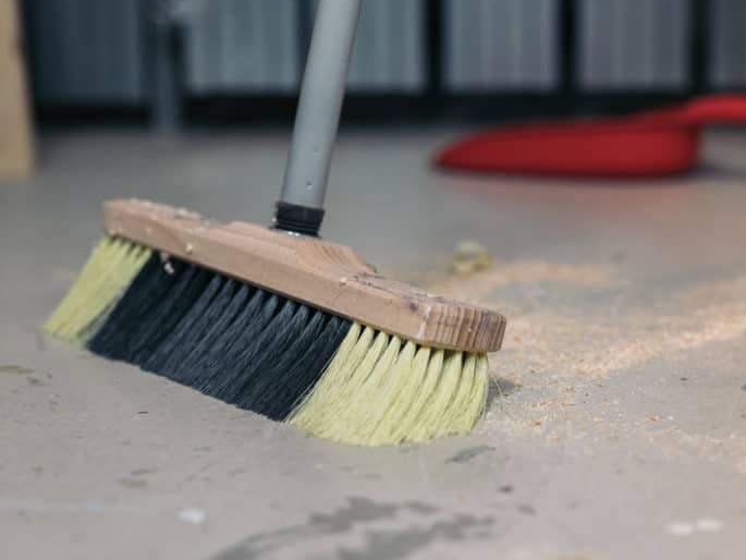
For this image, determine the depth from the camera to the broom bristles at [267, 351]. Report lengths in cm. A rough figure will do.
Approx. 105 centimeters.
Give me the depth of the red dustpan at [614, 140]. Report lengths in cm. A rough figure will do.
Approx. 175 centimeters.
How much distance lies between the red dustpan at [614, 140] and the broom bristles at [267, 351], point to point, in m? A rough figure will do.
Approx. 0.74 meters.
